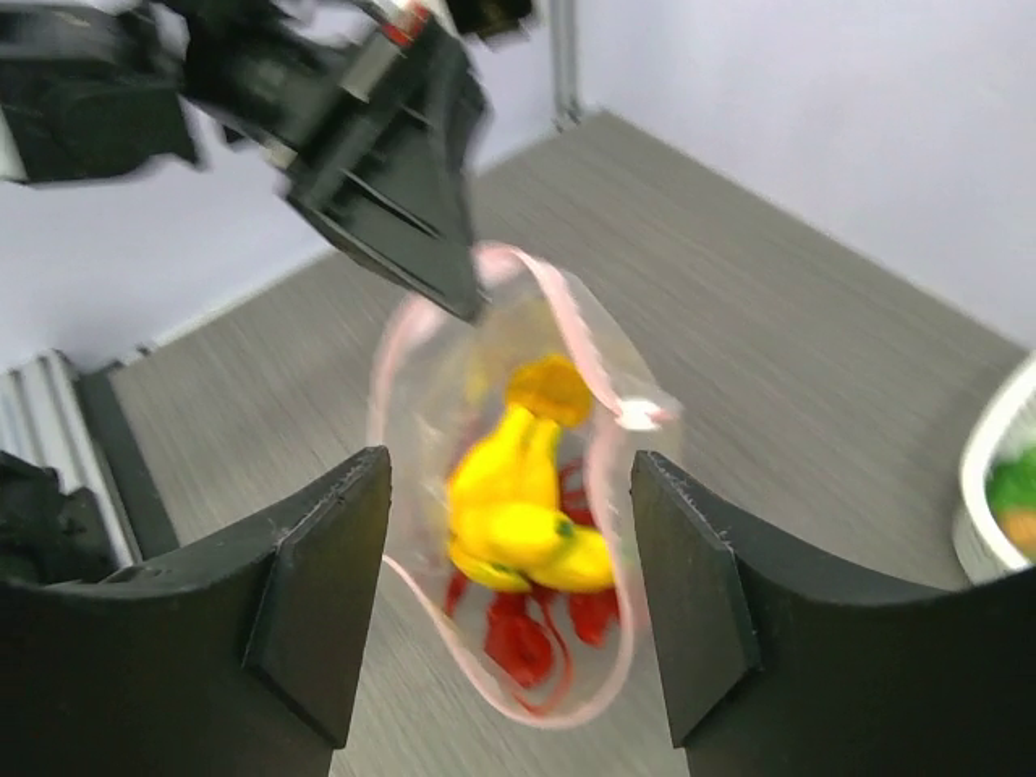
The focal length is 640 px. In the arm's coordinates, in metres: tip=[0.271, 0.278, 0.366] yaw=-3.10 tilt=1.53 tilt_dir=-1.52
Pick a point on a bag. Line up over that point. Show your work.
Bag: at (413, 389)
Spot straight below the gripper: (570, 730)
Offset right in the picture ≈ -0.053 m
Offset up in the picture ≈ 0.089 m
Picture right, in the arm's axes = (cos(yaw), sin(yaw)) = (cos(-3.10), sin(-3.10)) = (-0.999, -0.042)
Picture up, in the arm's axes = (-sin(yaw), cos(yaw)) = (0.042, -0.999)
Move = offset right × picture right + offset up × picture up = -0.053 × (-0.999, -0.042) + 0.089 × (0.042, -0.999) = (0.057, -0.087) m
New position = tip + move = (0.271, 0.278) + (0.057, -0.087) = (0.328, 0.191) m
Length of the move = √(0.057² + (-0.087)²) = 0.104 m
Lined up before moving (within 0.02 m)? 0.104 ≥ 0.02, so no
